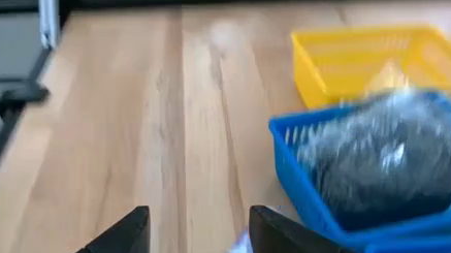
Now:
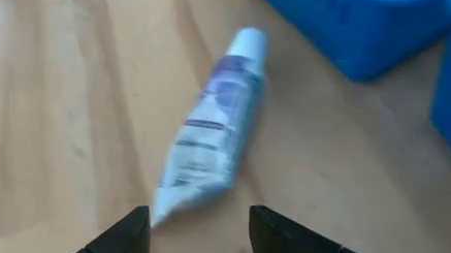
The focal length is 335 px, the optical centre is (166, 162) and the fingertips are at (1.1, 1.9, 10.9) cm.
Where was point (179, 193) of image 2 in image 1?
out of view
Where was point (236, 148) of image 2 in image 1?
out of view
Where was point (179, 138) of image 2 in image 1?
out of view
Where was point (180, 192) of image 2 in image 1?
out of view
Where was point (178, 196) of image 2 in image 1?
out of view
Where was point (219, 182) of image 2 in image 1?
out of view
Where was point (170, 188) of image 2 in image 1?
out of view
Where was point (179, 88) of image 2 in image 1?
[222, 232]
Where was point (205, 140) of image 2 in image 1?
out of view
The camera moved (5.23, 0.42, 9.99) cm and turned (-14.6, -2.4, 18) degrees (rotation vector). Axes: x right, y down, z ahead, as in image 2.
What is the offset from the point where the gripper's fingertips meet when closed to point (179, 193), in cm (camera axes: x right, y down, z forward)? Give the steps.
In image 1: out of view, so can't triangulate
Depth: about 13.3 cm
Right of the camera = (x - centre x) * depth / focal length = (179 - 166) * 13.3 / 335 = 0.5 cm
Down from the camera = (y - centre y) * depth / focal length = (193 - 162) * 13.3 / 335 = 1.2 cm
From the fingertips = (right, down, depth) - fingertips = (0.5, 1.2, 13.3) - (1.1, 1.9, 10.9) = (-0.6, -0.7, 2.4) cm
Is that point where the fingertips would close? no
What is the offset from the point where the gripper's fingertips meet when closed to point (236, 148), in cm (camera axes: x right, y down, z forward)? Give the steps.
In image 1: out of view, so can't triangulate
Depth: about 13.7 cm
Right of the camera = (x - centre x) * depth / focal length = (236 - 166) * 13.7 / 335 = 2.9 cm
Down from the camera = (y - centre y) * depth / focal length = (148 - 162) * 13.7 / 335 = -0.6 cm
From the fingertips = (right, down, depth) - fingertips = (2.9, -0.6, 13.7) - (1.1, 1.9, 10.9) = (1.8, -2.5, 2.8) cm
Is that point where the fingertips would close? no
